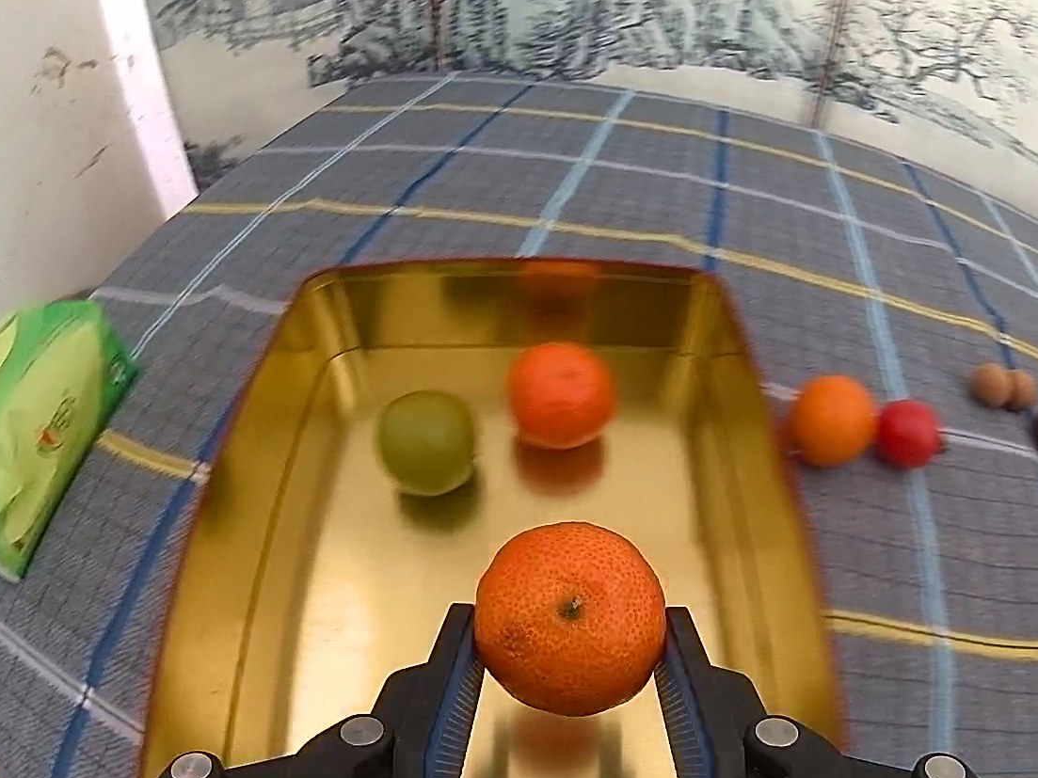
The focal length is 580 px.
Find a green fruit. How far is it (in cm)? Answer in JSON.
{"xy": [425, 443], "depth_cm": 19.2}
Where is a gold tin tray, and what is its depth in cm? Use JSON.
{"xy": [254, 493], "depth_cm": 18.5}
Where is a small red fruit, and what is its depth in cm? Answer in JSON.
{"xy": [908, 434], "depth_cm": 21.8}
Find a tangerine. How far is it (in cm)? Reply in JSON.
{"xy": [569, 617], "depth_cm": 10.7}
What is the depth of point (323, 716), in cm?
16.3
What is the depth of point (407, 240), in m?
0.322
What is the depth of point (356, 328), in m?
0.245
